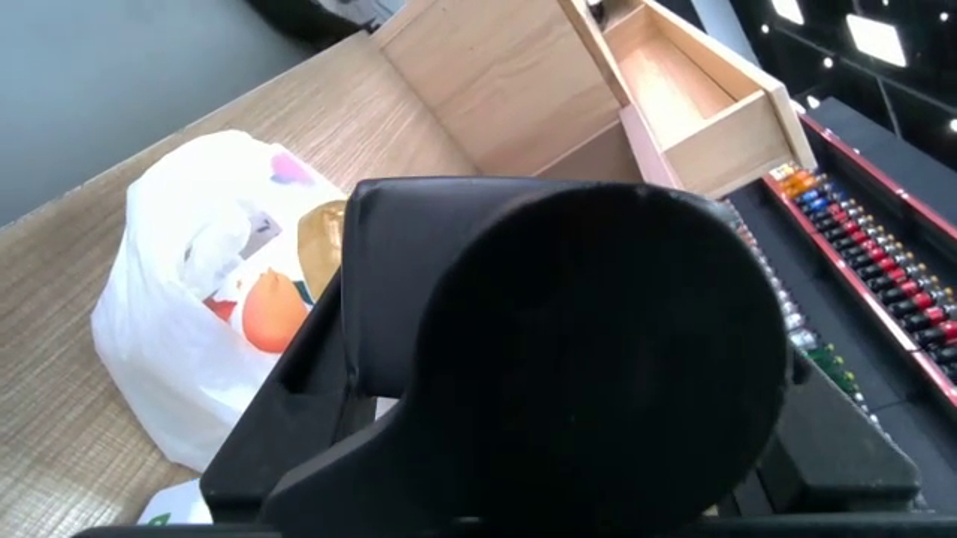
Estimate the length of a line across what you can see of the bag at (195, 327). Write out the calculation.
Actual size ≈ 18.1 cm
Edges: (160, 449), (251, 137)
Size in the image = √((251 - 160)² + (449 - 137)²) = 325 px
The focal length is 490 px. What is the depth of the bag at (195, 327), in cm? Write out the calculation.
Distance = focal length · actual size / size in the image = 490 · 18.1 / 325 = 27.3 cm
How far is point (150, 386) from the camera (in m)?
0.236
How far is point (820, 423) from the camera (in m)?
0.078
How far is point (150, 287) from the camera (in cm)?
21.3
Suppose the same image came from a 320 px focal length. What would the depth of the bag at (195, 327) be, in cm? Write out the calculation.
Distance = focal length · actual size / size in the image = 320 · 18.1 / 325 = 17.8 cm
